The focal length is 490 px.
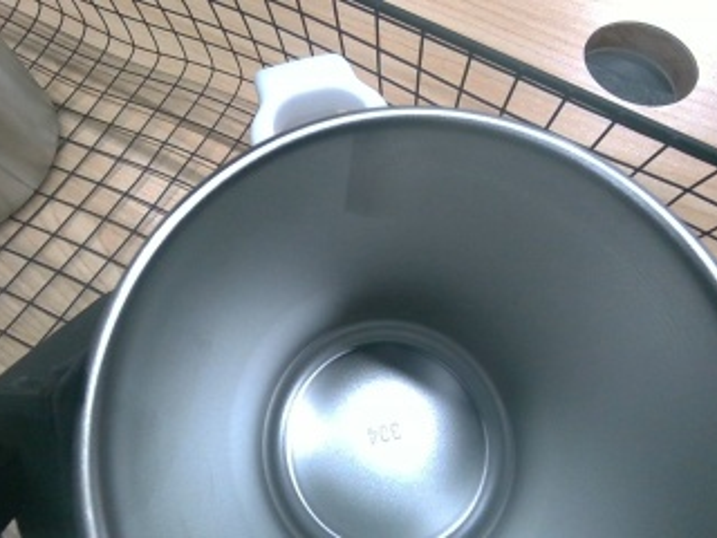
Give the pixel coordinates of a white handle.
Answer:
[312,93]

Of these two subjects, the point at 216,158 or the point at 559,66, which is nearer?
the point at 216,158

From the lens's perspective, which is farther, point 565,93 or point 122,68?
point 122,68

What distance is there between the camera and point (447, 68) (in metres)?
0.217

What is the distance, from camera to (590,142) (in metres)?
0.202

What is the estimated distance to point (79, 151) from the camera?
0.650ft

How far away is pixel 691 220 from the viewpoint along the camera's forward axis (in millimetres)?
188

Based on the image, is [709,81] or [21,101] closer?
[21,101]

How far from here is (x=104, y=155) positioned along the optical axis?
0.197 metres

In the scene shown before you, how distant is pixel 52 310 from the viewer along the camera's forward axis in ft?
0.564

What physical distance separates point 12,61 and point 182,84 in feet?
0.202

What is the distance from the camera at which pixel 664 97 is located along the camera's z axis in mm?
219

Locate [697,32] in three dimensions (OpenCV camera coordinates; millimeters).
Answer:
(160, -111, 228)

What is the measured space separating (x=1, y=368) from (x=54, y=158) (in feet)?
0.281

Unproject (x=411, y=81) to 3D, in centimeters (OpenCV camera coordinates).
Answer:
(2.3, -8.2, 21.3)

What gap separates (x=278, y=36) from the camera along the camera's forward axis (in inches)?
8.21

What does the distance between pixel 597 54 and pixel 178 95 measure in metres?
0.194

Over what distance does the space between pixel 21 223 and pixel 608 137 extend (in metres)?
0.238
